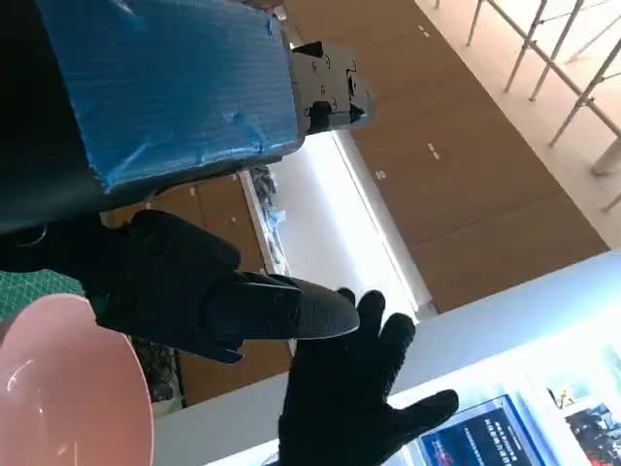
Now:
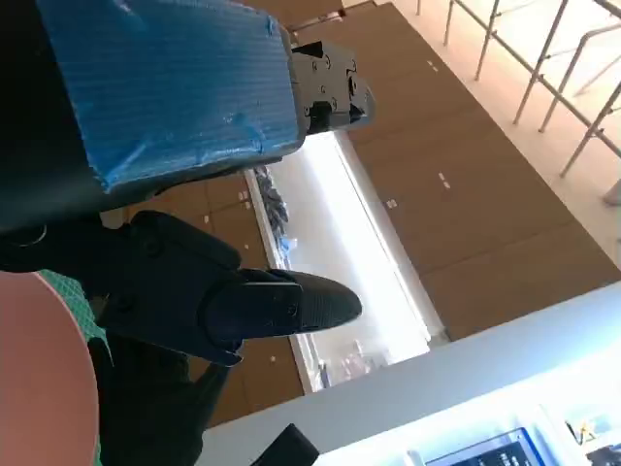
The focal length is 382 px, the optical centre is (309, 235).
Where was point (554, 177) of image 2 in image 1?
[543, 147]
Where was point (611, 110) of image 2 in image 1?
[603, 78]
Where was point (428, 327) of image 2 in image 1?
[416, 297]
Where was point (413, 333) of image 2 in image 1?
[401, 301]
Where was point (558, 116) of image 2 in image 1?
[549, 84]
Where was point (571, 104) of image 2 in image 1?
[563, 72]
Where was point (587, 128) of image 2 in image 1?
[577, 97]
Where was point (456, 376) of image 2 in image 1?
[444, 347]
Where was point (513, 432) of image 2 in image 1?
[498, 399]
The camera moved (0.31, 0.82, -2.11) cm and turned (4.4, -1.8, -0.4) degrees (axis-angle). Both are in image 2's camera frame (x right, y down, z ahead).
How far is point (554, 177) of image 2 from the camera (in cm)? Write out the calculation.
Same point in image 1: (543, 147)
Lens distortion: small
Without the rotation = (543, 147) rotated by (-4.4, 1.8, 0.4) degrees = (557, 178)
Parallax in x = 557 - 554 = 3 px, too small to triangulate
Depth by eye ~ 238.4 cm
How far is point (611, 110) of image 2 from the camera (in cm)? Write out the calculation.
Same point in image 1: (603, 78)
Lens distortion: small
Without the rotation = (603, 78) rotated by (-4.4, 1.8, 0.4) degrees = (615, 110)
Parallax in x = 615 - 611 = 4 px, too small to triangulate
Depth by eye ~ 235.6 cm
